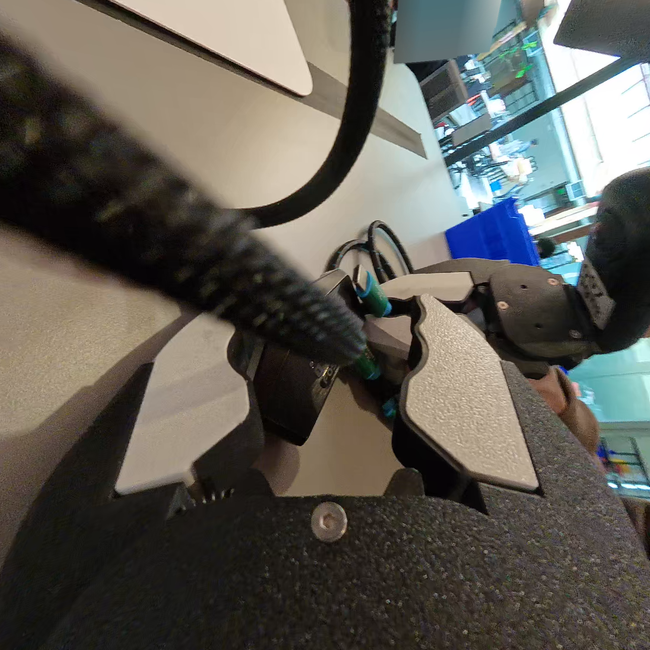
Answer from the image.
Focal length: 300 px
<question>Compare the point at (620, 204) with the point at (562, 200): which one is closer to the camera?</question>
<answer>the point at (620, 204)</answer>
<question>Distance of the point at (469, 480) from camera < 4.1 cm? Return a boolean.</question>
<answer>false</answer>
<question>At what distance from the camera does the point at (598, 335) appear?</question>
<answer>17.5 cm</answer>
<question>What distance is the point at (577, 333) from the camera at?</question>
<answer>17.7 cm</answer>
<question>For this image, is the camera closer to the point at (199, 472) or not, when compared with the point at (393, 352)? Return a boolean.</question>
<answer>true</answer>
<question>If you stretched a string from the point at (469, 480) straight to the point at (393, 352), how long would it be?</question>
<answer>13.5 cm</answer>
